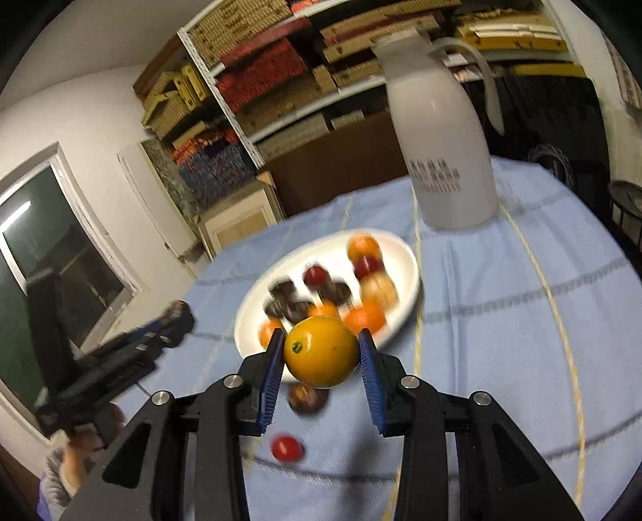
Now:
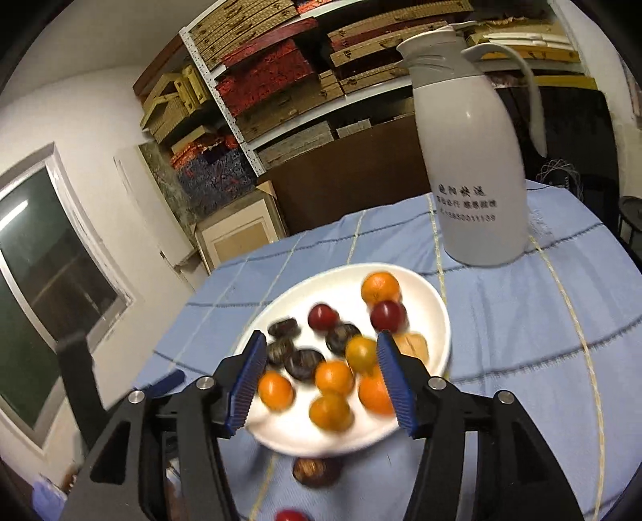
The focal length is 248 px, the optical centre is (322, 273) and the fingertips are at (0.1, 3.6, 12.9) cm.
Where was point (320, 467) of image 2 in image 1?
[312, 392]
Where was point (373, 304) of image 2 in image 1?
[356, 261]
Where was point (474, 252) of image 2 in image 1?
[445, 217]
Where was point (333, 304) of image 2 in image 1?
[324, 263]
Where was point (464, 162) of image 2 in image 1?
[430, 142]
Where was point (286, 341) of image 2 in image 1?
[285, 297]
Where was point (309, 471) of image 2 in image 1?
[301, 396]
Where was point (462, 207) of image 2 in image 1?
[430, 179]
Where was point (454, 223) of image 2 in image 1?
[425, 194]
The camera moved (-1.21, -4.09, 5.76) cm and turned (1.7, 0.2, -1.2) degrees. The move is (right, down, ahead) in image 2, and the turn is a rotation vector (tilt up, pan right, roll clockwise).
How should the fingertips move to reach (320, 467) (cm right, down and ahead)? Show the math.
Match in image 1: (312, 392)
Lens distortion: too large to triangulate
Depth by eye ≈ 15.6 cm
Right of the camera ≈ -0.2 cm
Down from the camera ≈ 15.9 cm
From the fingertips = (right, down, depth) - fingertips = (-0.2, 15.9, 15.6) - (0.1, 3.6, 12.9) = (-0.3, 12.3, 2.7) cm
Between the fingers? no
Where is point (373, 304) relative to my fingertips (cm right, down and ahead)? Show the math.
Match in image 1: (356, 261)
Lens distortion: small
With the camera's turn undone = (356, 261) rotated by (-1.7, -0.2, 1.2) degrees = (355, 269)
Disparity in y = 269 - 304 = -35 px
Pixels from centre = 269 - 273 = -4 px
Depth = (focal length · move down - pixels from centre · move ahead) / disparity = (248 · (-4.09) - (-4) · 5.76) / (-35) = (-1014.32 - (-23.04)) / (-35) = -991.28 / (-35) = 28.3 cm
Right of the camera ≈ 5.9 cm
Down from the camera ≈ 3.7 cm
From the fingertips = (right, down, depth) - fingertips = (5.9, 3.7, 28.3) - (0.1, 3.6, 12.9) = (5.8, 0.1, 15.4) cm
Between the fingers? no
